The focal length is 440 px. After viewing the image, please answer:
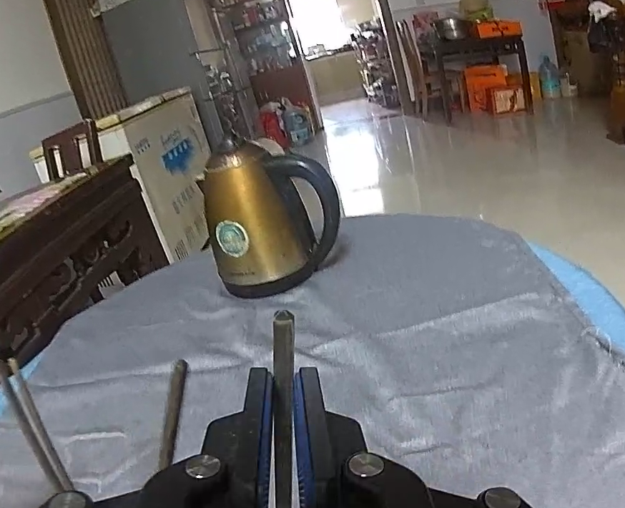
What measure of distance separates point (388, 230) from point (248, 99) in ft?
11.655

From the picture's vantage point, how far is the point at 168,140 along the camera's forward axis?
2.151 meters

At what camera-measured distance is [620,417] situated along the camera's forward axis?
11.85 inches

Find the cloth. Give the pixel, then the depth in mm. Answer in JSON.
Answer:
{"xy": [485, 368], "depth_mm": 411}

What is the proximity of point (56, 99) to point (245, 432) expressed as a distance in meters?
2.649

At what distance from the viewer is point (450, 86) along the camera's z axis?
156.28 inches

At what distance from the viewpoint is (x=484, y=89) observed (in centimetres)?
378.7

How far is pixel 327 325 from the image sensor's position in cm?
54.3

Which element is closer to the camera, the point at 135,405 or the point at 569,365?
the point at 569,365

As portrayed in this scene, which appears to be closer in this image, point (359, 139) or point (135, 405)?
point (135, 405)

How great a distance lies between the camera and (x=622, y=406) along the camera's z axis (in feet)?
1.010

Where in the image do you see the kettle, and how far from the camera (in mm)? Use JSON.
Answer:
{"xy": [262, 225], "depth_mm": 603}

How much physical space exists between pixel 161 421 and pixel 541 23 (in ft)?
16.689

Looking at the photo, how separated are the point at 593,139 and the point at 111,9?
3.581 meters

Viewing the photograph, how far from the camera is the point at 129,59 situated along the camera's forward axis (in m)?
2.709

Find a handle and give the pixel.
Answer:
(171, 412)

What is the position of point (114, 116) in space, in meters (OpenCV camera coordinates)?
(-0.818, -0.583, 1.640)

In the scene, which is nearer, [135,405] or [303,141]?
[135,405]

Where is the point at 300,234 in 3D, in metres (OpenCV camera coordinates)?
(-0.017, -0.028, 0.631)

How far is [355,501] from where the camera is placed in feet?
0.242
